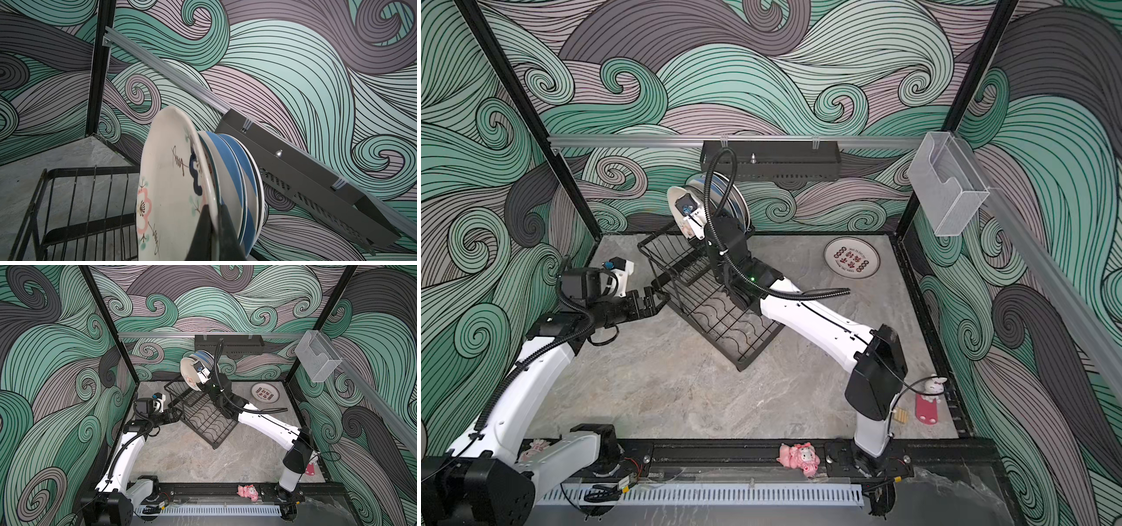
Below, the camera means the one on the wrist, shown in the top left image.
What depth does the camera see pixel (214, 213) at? It's about 7.5 cm away.
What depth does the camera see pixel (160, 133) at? It's about 17.3 cm away.
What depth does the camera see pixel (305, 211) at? It's about 47.6 cm away.
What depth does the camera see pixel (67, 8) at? It's about 39.8 cm away.
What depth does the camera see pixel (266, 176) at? It's about 31.0 cm away.
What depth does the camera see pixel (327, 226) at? It's about 46.5 cm away.
